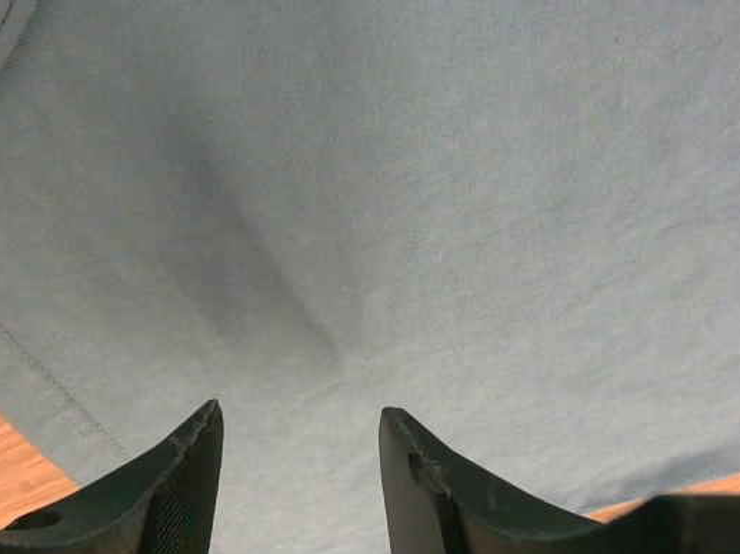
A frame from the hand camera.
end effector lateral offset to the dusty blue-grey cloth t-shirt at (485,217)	Right: 2 in
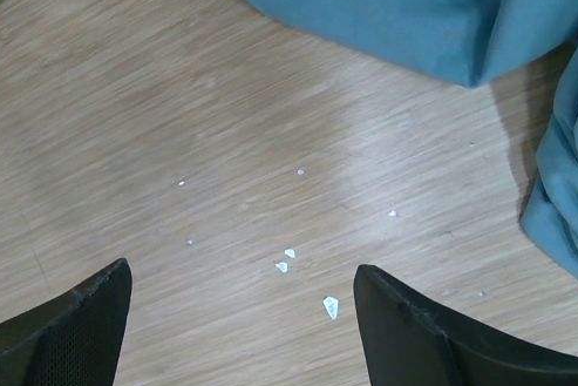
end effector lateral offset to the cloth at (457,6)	Right: 4 in
